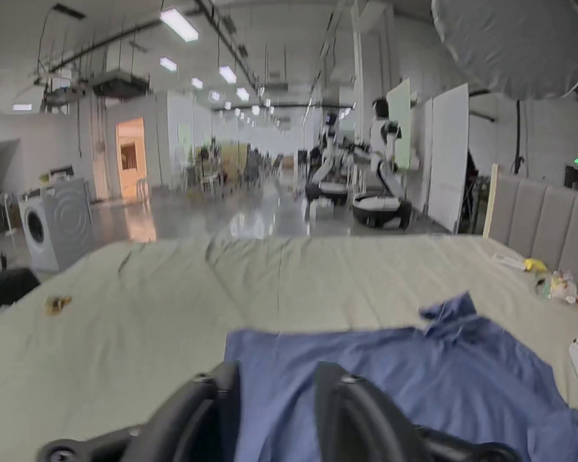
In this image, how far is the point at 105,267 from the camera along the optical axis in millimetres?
748

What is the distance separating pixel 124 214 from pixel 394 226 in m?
4.919

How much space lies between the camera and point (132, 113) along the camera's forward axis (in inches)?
229.96

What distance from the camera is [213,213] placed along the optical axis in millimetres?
4025

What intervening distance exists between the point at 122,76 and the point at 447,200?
24.664ft

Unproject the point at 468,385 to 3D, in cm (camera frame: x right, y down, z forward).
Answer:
(31.5, 25.4, 29.8)

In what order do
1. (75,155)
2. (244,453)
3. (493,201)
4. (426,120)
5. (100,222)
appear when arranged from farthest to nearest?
(75,155) > (100,222) > (426,120) > (493,201) > (244,453)

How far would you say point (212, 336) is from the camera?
44.9 cm

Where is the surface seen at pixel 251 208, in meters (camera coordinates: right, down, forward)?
(-0.634, -0.392, 4.239)

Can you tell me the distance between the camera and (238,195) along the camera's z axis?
5.528 meters

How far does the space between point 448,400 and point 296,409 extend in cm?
24.5

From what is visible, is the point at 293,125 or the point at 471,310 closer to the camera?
the point at 471,310

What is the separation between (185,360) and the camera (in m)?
0.379

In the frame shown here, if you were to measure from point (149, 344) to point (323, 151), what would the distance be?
13.404 feet

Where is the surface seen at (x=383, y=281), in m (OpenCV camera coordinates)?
(0.273, 0.141, 0.670)

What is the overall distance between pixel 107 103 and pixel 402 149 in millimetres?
7982

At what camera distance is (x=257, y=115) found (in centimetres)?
702.8

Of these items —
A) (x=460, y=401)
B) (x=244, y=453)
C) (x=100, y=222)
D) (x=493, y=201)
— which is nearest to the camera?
(x=244, y=453)

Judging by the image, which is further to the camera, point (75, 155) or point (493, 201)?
point (75, 155)

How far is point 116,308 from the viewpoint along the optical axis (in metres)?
0.518

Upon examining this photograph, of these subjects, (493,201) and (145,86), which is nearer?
(493,201)

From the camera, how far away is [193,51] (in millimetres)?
5526

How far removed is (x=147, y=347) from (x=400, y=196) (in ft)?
10.230
